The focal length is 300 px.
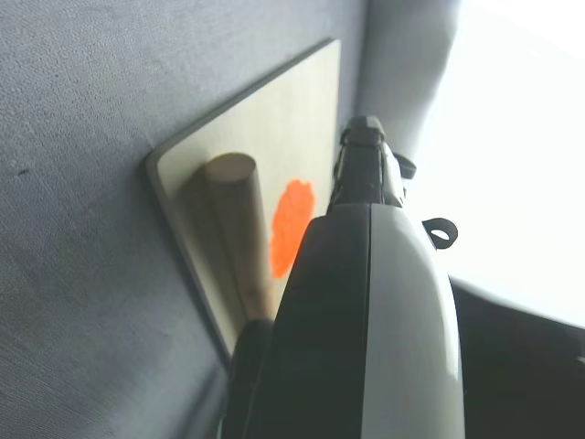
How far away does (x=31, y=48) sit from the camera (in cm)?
7.7

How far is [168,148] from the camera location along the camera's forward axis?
127 millimetres

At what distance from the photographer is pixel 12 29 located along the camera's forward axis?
0.238ft

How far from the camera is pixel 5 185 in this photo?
0.265ft

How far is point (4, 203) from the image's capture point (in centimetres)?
8.2

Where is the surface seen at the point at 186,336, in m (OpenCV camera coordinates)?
(-0.078, 0.063, 0.186)

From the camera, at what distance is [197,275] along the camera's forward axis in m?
0.171

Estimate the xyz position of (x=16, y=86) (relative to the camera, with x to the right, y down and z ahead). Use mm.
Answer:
(-78, -39, 77)

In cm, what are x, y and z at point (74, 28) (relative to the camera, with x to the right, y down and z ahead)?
(-7.0, -6.0, 8.6)

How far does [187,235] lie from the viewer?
6.01 inches

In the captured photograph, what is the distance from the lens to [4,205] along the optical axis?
0.268 feet

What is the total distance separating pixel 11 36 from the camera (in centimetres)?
7.3
